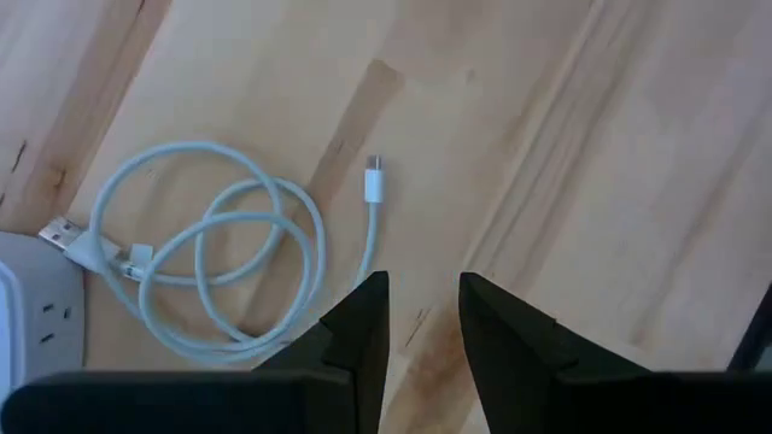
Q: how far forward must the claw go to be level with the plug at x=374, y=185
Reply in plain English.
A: The fingertips would draw level with the plug at x=374, y=185 after a forward move of 0.096 m.
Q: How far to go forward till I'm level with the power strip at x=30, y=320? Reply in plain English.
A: For the fingertips to be even with the power strip at x=30, y=320, the arm must advance 0.028 m.
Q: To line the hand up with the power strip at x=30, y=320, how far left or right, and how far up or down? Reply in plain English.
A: To aim the arm at the power strip at x=30, y=320, jog it 0.147 m left and 0.030 m down.
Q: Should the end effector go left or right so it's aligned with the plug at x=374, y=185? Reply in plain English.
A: Relative to the end effector, the plug at x=374, y=185 falls on the left.
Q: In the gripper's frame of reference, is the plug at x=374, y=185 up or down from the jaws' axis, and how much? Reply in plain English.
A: To line the gripper up with the plug at x=374, y=185 in its own frame, it must move 0.005 m up.
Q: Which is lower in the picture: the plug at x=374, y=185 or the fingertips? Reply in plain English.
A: The fingertips are lower in the picture.
